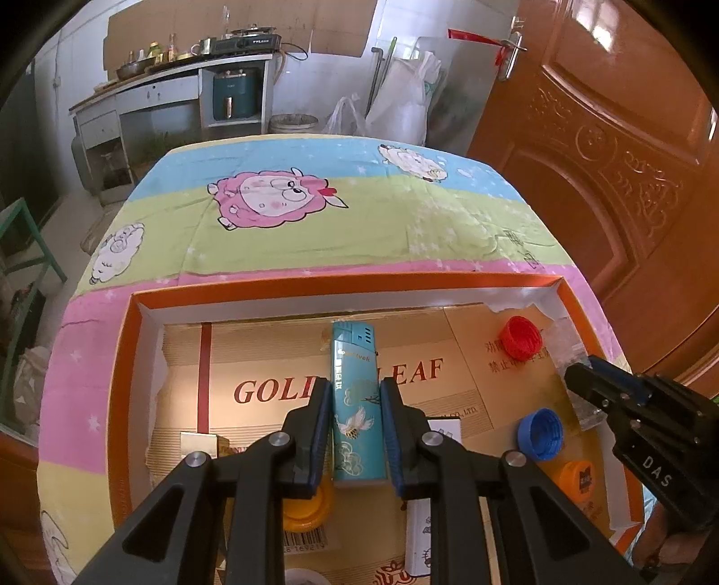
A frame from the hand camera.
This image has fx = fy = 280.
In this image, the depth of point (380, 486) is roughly 10.9 centimetres.
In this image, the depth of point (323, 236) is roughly 20.4 centimetres.
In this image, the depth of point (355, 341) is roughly 13.7 centimetres.
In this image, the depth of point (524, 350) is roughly 15.5 centimetres.
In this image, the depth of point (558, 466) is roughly 11.9 centimetres.
